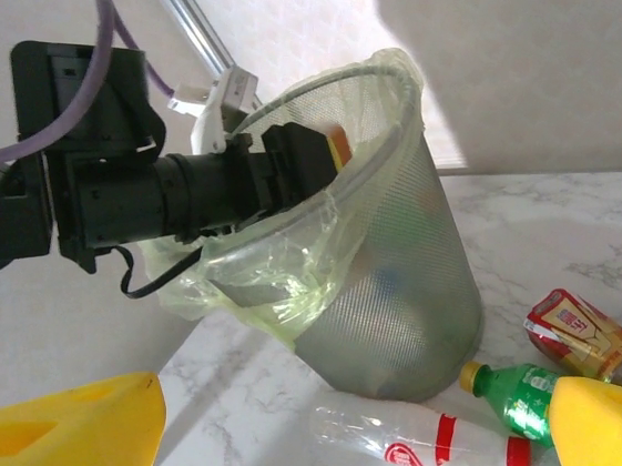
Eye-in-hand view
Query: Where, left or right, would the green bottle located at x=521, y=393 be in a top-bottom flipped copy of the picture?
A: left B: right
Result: B
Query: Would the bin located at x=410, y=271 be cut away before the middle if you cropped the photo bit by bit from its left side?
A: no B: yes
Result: A
